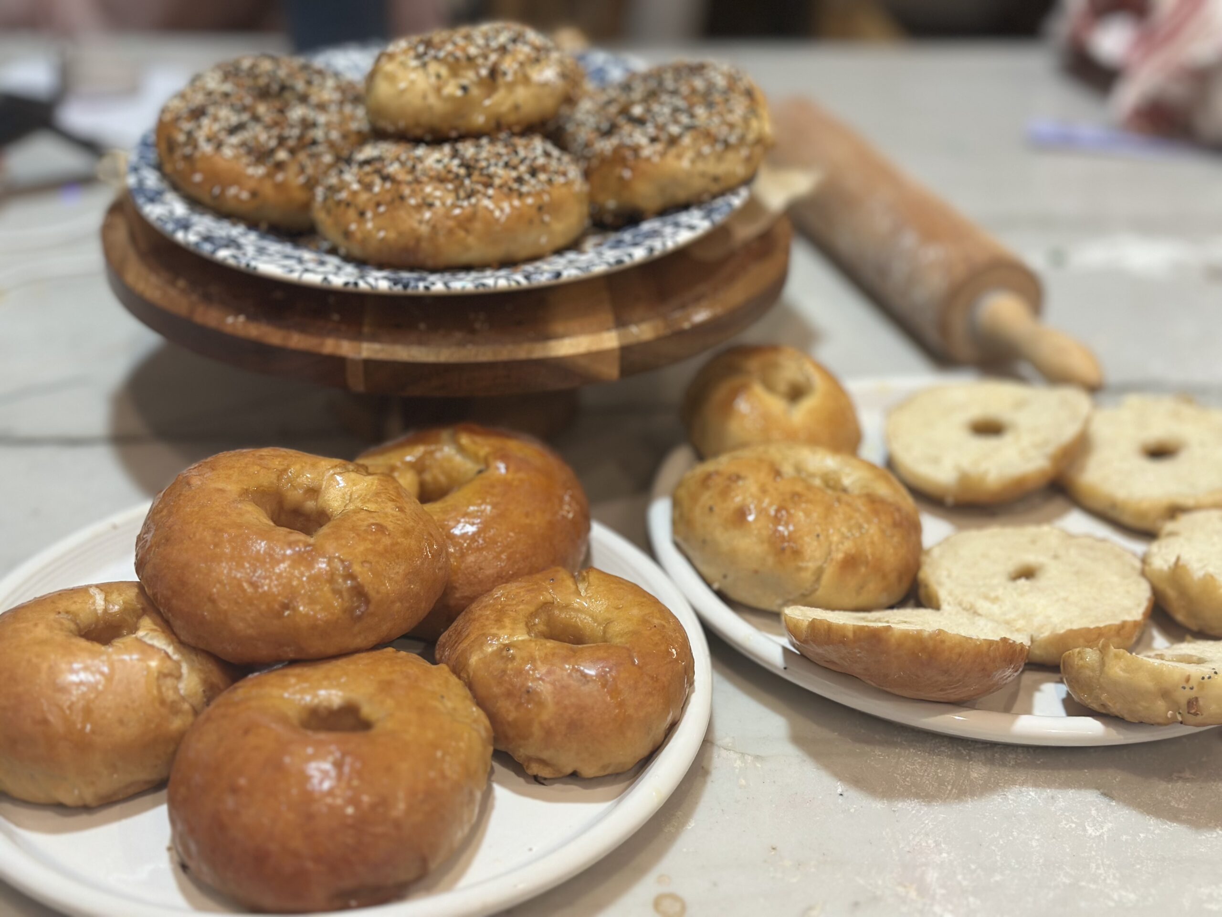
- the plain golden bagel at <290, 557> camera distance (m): 0.514
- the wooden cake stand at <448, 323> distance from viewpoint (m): 0.634
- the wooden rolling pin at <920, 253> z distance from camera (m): 0.830
